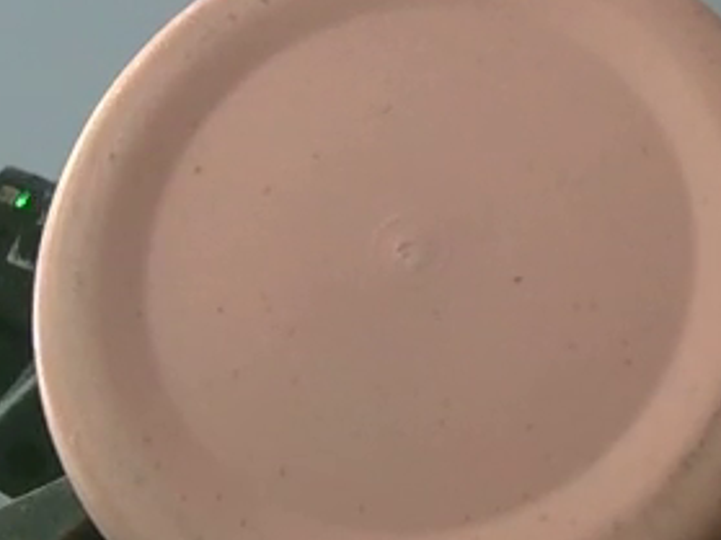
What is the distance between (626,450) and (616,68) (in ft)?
0.114

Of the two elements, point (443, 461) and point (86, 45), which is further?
point (86, 45)

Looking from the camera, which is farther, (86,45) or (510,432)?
(86,45)

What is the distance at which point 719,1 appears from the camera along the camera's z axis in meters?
0.564

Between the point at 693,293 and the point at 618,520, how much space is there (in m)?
0.019

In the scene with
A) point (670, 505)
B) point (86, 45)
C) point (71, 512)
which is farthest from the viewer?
point (86, 45)

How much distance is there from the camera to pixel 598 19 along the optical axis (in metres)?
0.092

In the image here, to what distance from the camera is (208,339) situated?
0.089m

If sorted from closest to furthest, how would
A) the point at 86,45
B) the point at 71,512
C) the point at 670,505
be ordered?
the point at 670,505, the point at 71,512, the point at 86,45

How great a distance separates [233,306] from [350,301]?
0.40 inches

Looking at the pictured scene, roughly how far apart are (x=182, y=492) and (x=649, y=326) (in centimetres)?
4.0

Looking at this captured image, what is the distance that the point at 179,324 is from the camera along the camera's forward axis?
9.1 cm

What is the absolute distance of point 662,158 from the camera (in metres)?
0.085

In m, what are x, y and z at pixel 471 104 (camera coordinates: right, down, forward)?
(0.010, -0.015, 0.091)

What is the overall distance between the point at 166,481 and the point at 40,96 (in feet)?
1.964

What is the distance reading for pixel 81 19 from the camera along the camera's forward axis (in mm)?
618

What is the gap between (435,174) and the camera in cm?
8.9

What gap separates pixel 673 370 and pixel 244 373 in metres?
0.035

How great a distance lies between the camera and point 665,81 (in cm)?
8.8

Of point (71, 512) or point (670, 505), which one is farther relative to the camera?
point (71, 512)

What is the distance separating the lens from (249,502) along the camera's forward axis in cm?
8.3

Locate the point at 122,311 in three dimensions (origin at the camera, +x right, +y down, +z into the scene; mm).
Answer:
(-20, 4, 92)

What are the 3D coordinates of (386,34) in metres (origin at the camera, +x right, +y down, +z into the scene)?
(0.003, -0.022, 0.096)
